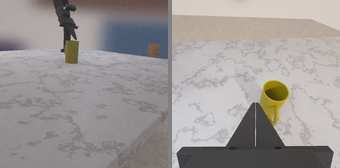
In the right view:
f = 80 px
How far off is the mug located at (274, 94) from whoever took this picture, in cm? ~26.2 cm
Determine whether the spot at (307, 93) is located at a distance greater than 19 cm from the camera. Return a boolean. true
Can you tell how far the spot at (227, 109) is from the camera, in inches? ~10.7 in
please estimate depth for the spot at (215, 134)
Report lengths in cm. ~22.4 cm
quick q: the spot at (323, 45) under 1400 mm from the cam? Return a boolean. true
